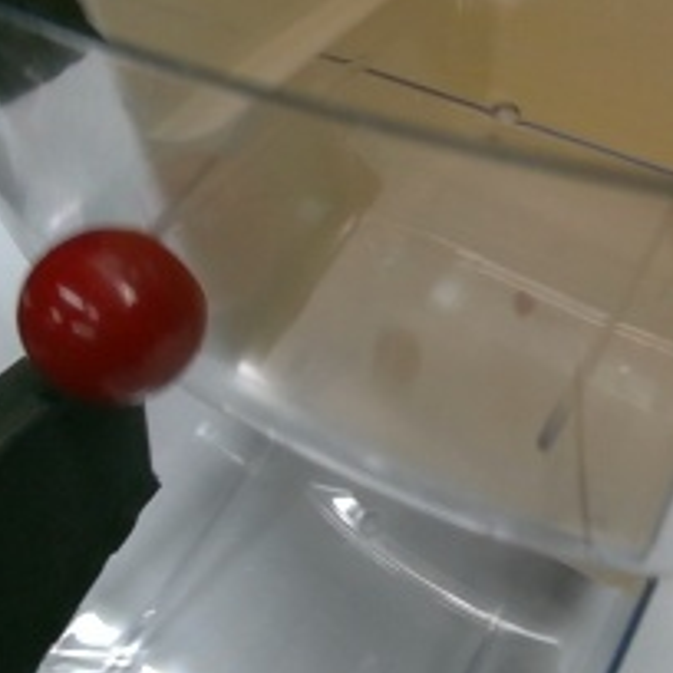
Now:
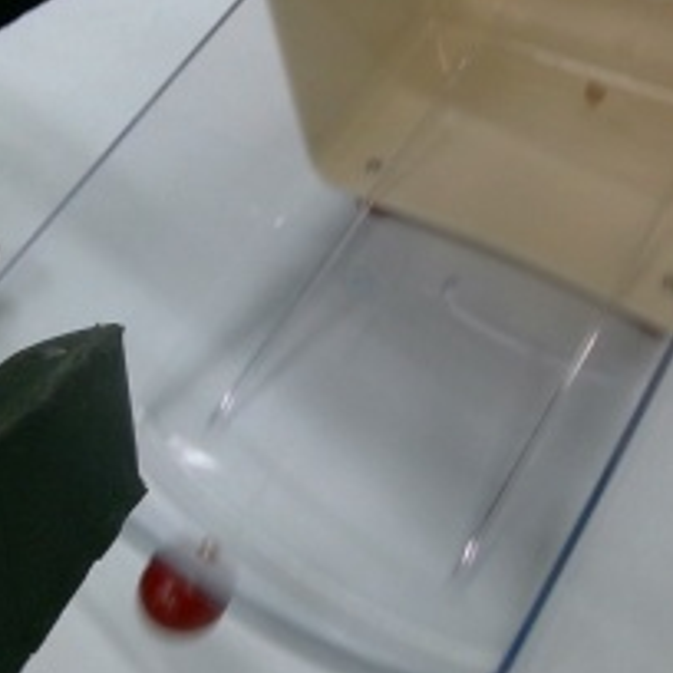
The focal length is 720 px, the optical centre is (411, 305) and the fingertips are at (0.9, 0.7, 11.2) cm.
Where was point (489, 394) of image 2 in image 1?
[408, 639]
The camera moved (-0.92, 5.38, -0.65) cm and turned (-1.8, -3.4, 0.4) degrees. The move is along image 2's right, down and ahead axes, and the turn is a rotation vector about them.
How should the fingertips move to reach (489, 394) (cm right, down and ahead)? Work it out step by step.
Match in image 1: (408, 639)
Lens distortion: small
With the camera's turn undone = (408, 639) rotated by (1.8, 3.4, -0.4) degrees = (453, 612)
Disparity in y = 612 - 394 = 218 px
Pixels from centre = 612 - 305 = 307 px
Depth = (focal length × move down - pixels from centre × move ahead) / disparity = (720 × 5.38 - 307 × (-0.65)) / 218 = (3873.6 - (-199.55)) / 218 = 4073.15 / 218 = 18.7 cm
Right of the camera = (x - centre x) × depth / focal length = (489 - 411) × 18.7 / 720 = 2.0 cm
Down from the camera = (y - centre y) × depth / focal length = (394 - 305) × 18.7 / 720 = 2.3 cm
From the fingertips = (right, down, depth) - fingertips = (2.0, 2.3, 18.7) - (0.9, 0.7, 11.2) = (1.1, 1.6, 7.5) cm
Between the fingers? no
